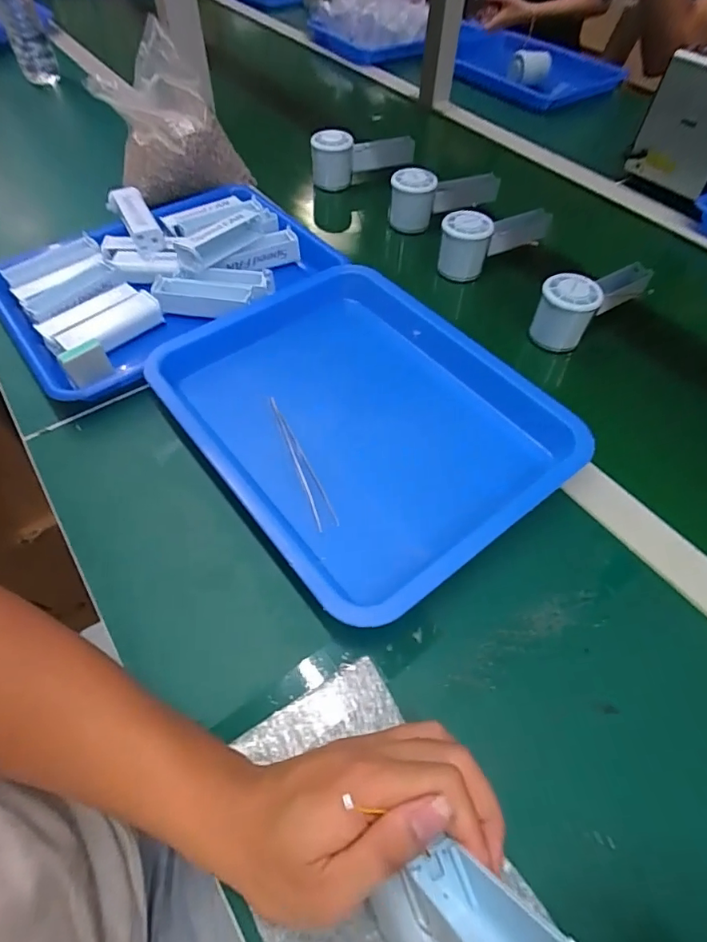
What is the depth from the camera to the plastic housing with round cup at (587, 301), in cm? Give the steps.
Edges: (536, 345), (639, 262)
Physical size across the line of sight ≈ 14.1 cm
Size in pixels = √((639 - 536)² + (345 - 262)²) = 132 px
Focal length ≈ 500 px
Distance from the camera = focal length × physical size / size in pixels = 500 × 14.1 / 132 = 53.4 cm
